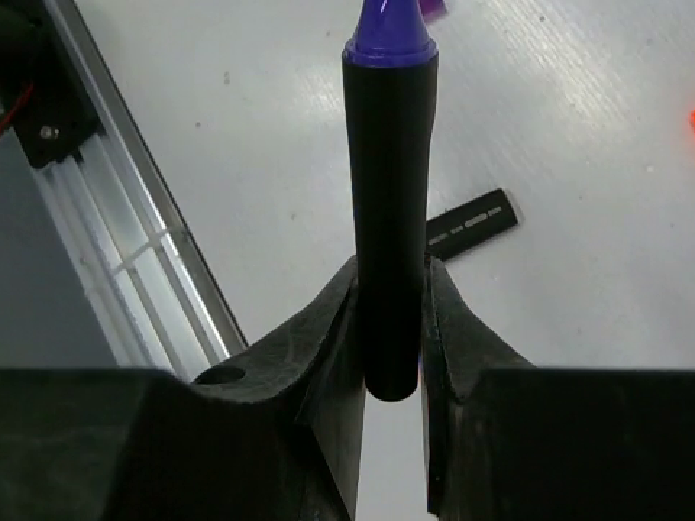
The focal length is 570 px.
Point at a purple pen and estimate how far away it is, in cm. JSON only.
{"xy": [390, 57], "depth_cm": 9.3}
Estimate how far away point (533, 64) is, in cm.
34.3
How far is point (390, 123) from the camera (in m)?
0.097
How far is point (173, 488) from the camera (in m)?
0.037
